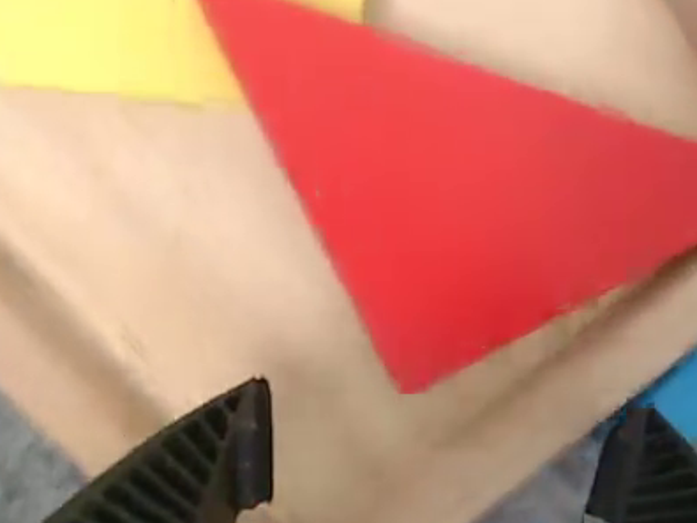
Find the depth of the square wooden tray at <16, 334>. (Unit: centimetres) Number only.
Answer:
11.8
How far away from the viewer does the red triangle at <457, 209> sit, in centimetres? Number only.
Answer:
12.4
Kindly provide the distance between the red triangle at <457, 209> and the square wooden tray at <16, 334>. (Unit: centimetres) Number only.
Answer:
6.9
How much distance separates the camera from the spot at pixel <639, 98>, in centimetres? Number only.
Answer:
13.2
What's the z-distance of the spot at pixel <449, 426> from the camera, in centimetres? Number only.
Answer:
13.6
Which of the spot at pixel <574, 474> and the spot at pixel <614, 144> is at the front, depth-wise?
Answer:
spot at pixel <614, 144>
Taking 17 cm as the threshold, is the spot at pixel <44, 219> beyond it from the camera?
Answer:
No.
What depth does the camera see the spot at pixel <459, 304> at, in centimetres? Number only.
Answer:
12.7
